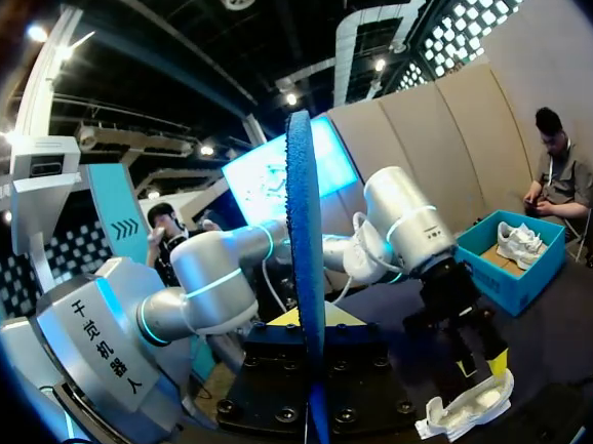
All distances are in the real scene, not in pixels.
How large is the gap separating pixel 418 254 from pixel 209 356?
2798 millimetres

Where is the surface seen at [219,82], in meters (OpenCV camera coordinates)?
(-1.833, -3.131, 3.934)

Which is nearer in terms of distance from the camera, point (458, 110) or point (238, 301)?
point (238, 301)

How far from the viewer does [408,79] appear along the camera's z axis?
14.677 feet

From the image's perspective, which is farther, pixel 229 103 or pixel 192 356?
pixel 229 103

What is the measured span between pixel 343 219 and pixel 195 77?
13.676 ft

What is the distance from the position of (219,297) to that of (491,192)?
2.84m

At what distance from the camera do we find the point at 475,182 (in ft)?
6.13

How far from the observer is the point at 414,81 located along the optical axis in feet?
14.26

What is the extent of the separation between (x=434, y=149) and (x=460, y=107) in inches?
26.68

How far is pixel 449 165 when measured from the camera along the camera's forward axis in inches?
74.92

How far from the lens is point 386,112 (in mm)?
1925

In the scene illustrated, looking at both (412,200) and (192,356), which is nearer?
(412,200)

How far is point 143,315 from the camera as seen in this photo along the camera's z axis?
0.36m

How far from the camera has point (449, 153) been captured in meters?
1.88

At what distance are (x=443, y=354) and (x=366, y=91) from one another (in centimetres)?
683.4

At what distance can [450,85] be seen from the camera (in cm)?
163.9

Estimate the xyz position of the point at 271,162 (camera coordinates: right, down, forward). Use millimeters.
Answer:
(-223, -514, 1819)

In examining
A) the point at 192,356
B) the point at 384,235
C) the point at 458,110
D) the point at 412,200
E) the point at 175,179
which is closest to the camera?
the point at 412,200

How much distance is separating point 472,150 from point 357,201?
1.59 metres

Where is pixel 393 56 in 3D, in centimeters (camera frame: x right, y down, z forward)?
(255.2, -464.7, 425.9)

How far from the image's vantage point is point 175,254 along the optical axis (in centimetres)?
34.4

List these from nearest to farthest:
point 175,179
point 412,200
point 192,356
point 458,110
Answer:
1. point 412,200
2. point 192,356
3. point 458,110
4. point 175,179
